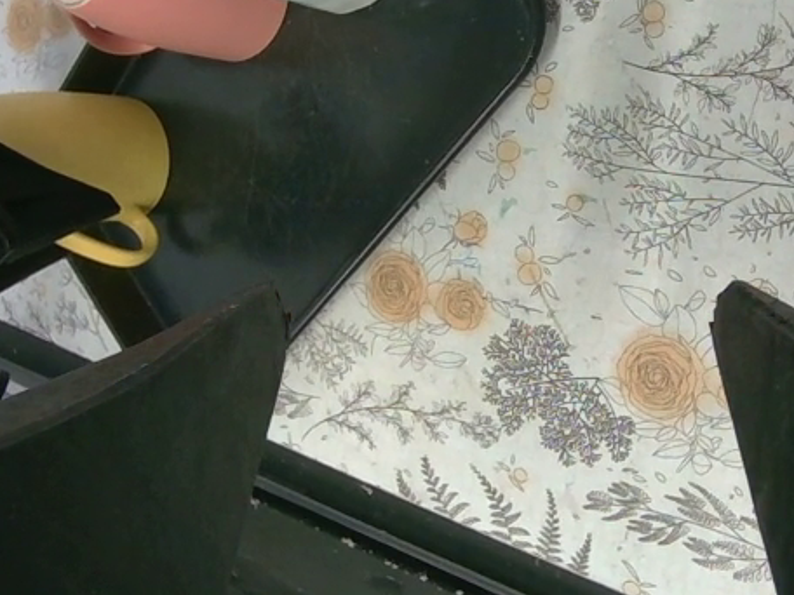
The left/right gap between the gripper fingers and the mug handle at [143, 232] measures 224 mm to the left.
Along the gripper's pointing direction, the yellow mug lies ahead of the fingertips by 233 mm.
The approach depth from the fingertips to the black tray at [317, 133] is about 222 mm.
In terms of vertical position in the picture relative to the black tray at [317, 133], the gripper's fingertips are further down.
